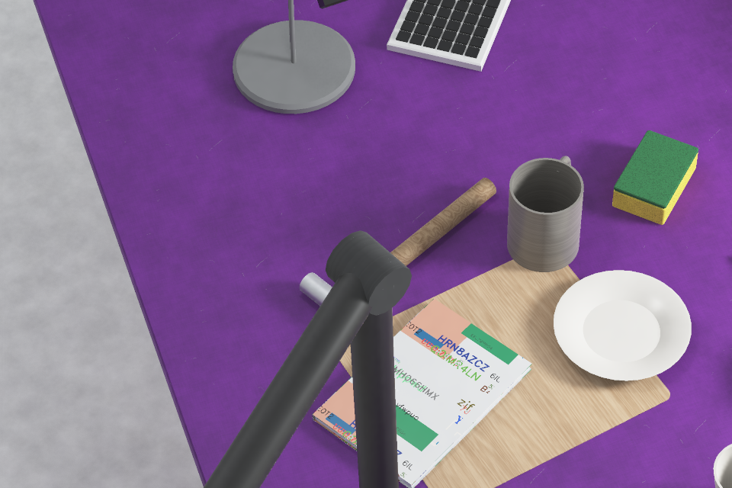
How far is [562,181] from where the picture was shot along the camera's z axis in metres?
2.70

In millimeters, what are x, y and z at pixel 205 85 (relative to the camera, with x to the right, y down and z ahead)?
(-210, -208, 2917)

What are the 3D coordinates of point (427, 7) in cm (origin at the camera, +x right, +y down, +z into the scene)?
(8.2, -31.5, 297.3)

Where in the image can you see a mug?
(544,214)

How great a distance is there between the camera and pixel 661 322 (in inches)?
104.38

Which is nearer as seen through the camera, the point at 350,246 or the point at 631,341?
the point at 350,246

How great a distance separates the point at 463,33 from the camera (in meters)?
2.94

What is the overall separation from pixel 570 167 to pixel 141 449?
116.1cm

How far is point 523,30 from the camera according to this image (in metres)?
2.97

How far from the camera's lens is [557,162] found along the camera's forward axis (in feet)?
8.78

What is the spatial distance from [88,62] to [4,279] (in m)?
0.93

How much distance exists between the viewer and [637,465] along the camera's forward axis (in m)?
2.54

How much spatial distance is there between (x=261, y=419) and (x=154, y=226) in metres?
0.90

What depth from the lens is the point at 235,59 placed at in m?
2.92

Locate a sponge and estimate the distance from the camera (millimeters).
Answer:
[655, 177], 2751 millimeters

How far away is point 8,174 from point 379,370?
1.97 meters

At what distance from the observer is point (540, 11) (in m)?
2.99

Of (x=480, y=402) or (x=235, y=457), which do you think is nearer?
(x=235, y=457)
